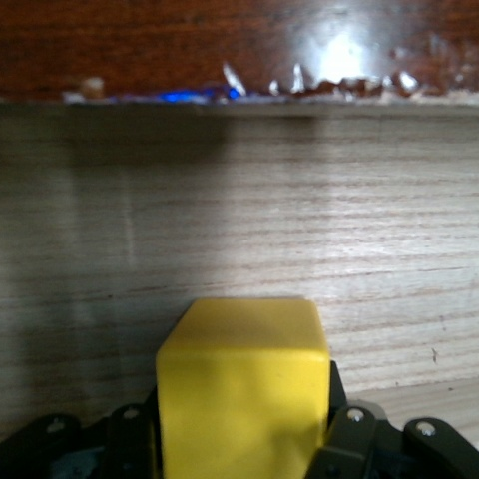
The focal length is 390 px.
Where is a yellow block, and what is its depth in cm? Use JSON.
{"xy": [244, 363], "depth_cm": 10.9}
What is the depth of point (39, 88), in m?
0.059
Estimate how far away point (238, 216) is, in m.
0.155
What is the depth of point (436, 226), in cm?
17.0
